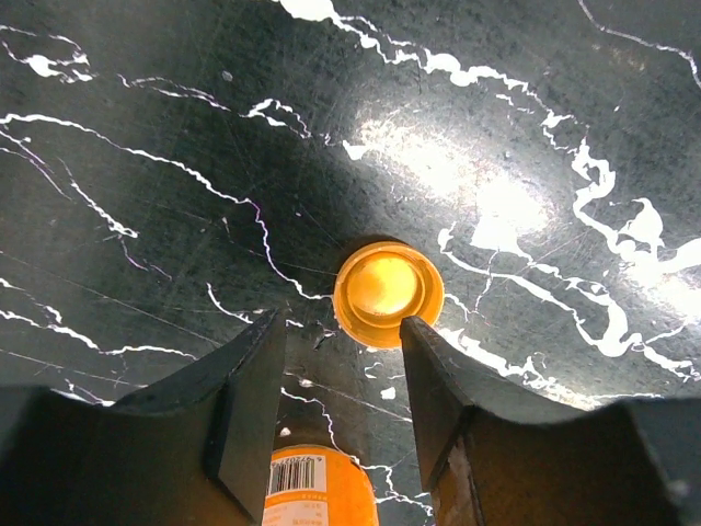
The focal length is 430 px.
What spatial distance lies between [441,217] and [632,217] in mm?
77

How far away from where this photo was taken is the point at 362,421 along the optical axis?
18.9 centimetres

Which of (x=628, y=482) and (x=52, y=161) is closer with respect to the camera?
(x=628, y=482)

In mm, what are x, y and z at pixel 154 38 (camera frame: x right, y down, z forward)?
(-63, -73, 136)

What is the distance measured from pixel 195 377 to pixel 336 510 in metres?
0.101

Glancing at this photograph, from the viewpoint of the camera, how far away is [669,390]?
0.647 feet

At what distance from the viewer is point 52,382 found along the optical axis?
0.172 metres

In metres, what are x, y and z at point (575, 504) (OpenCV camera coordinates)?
(0.024, 0.026, 0.046)

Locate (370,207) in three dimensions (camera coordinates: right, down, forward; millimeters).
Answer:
(7, -22, 159)

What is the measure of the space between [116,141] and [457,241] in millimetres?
127

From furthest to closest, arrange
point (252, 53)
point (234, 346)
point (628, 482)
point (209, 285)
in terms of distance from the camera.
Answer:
1. point (209, 285)
2. point (252, 53)
3. point (234, 346)
4. point (628, 482)

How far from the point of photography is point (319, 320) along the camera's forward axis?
0.172m

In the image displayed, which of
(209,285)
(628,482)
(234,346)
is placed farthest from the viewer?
(209,285)

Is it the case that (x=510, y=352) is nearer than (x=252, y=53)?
No

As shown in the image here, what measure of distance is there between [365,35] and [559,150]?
0.081 meters

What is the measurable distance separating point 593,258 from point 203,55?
164 millimetres

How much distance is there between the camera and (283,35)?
0.453ft

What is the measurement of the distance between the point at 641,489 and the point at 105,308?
0.175m

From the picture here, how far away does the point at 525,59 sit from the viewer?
0.146 metres

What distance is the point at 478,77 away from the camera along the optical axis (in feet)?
0.481

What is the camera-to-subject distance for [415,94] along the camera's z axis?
14.7cm

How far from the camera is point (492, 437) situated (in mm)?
68

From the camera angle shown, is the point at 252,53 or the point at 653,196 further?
the point at 653,196
